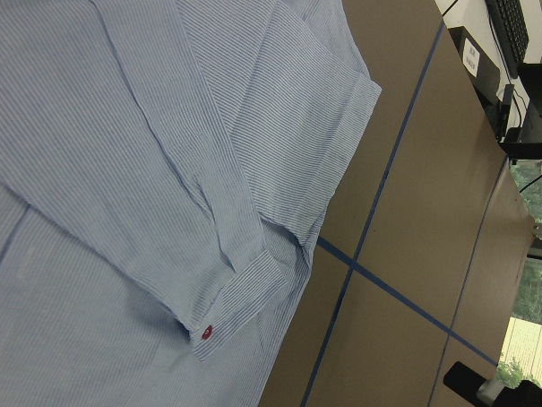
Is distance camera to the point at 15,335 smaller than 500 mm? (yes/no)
Yes
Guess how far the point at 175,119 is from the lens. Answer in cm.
32.3 cm
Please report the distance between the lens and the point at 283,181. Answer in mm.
417 mm
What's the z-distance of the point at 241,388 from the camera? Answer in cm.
41.3 cm
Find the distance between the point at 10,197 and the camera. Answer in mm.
251 mm
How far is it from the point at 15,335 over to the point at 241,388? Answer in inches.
8.8 in
